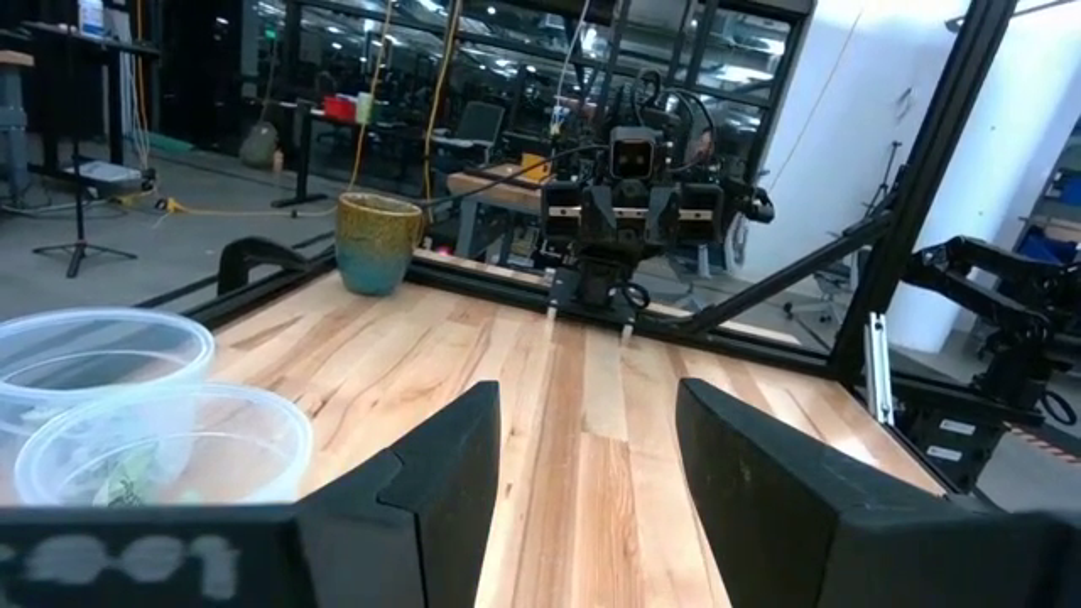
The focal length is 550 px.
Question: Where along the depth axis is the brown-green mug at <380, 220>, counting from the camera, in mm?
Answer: 662 millimeters

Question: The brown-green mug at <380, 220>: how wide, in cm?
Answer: 9.9 centimeters

